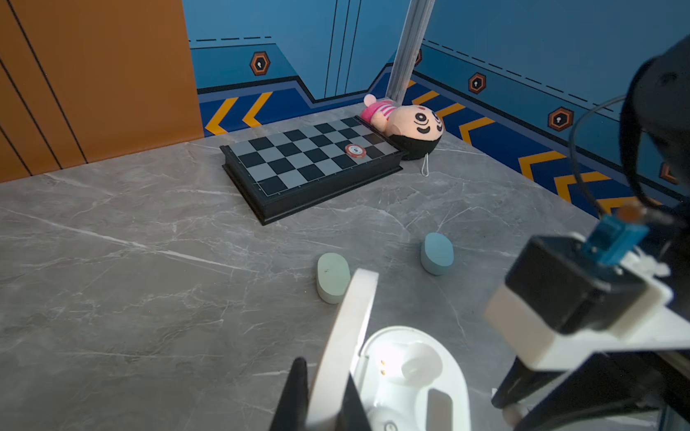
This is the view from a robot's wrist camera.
Depth of the spot at pixel [164, 247] from the viewer? (Unit: inches) No need to be exact. Just the number.
=> 13
Depth of the spot at pixel [575, 427] from the viewer? (Unit: inches) No need to be exact. Just the number.
=> 12
Depth of the spot at pixel [74, 210] from the viewer? (Unit: inches) No need to be exact. Just the number.
=> 14
Depth of the spot at pixel [535, 179] from the viewer? (Unit: inches) No need to be exact. Just the number.
=> 28
Depth of the spot at pixel [546, 195] from the viewer? (Unit: inches) No need to be exact. Just the number.
=> 24
